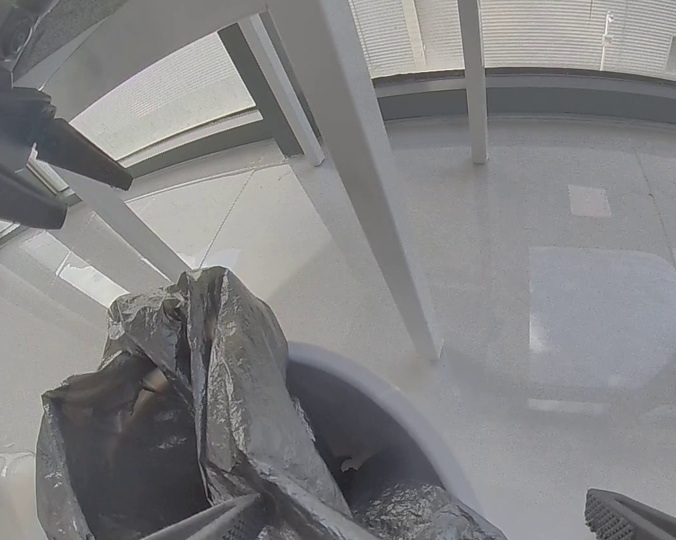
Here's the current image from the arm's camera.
**Which one is more distant from the lens: point (624,139) or point (192,230)?**
point (192,230)

**Looking at this photo, is point (667,294) or point (588,139) farther from where the picture was taken?**
point (588,139)

**How far is point (574,187) from me, looking through this camera? Round it. Say it as you would aloud.**
sixteen inches

**Depth of point (421,139) from the viewer? Round it. Say it as you would aloud.**
twenty-three inches

**How far into the scene is point (343,327), counting from the camera? Round it. Say it as you would aloud.**
seventeen inches

**Estimate how far point (588,139) lies from point (624,139) in the physical scene. Round it. Say it as you would aloud.**
three inches

